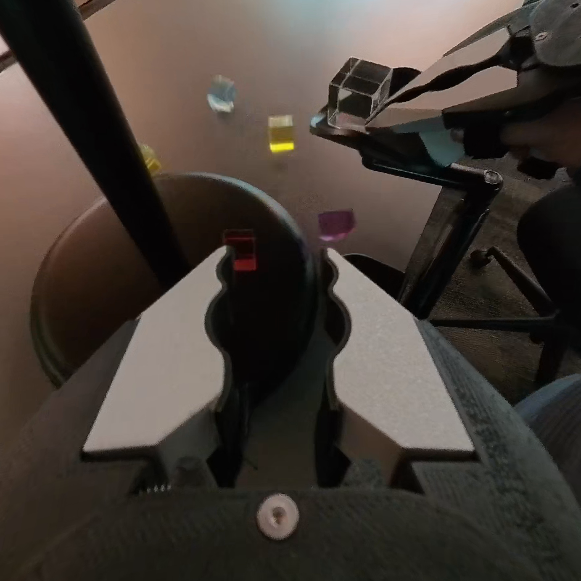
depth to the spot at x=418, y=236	0.346 meters
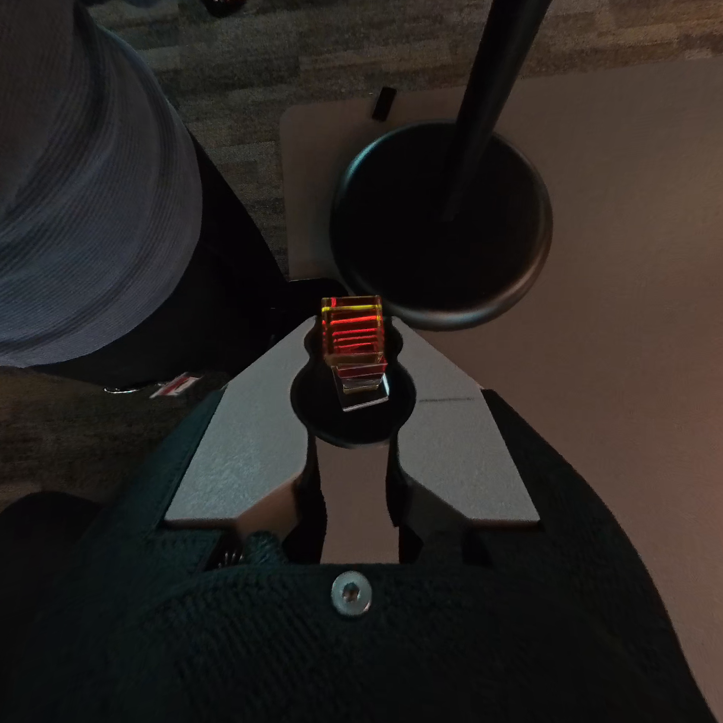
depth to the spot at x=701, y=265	0.387 meters
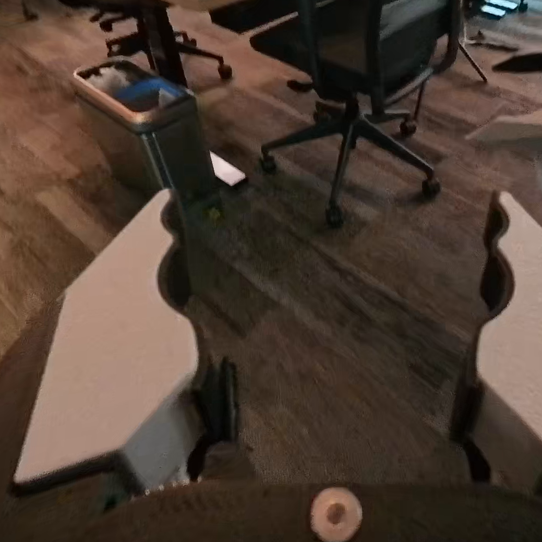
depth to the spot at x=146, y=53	2.043 meters
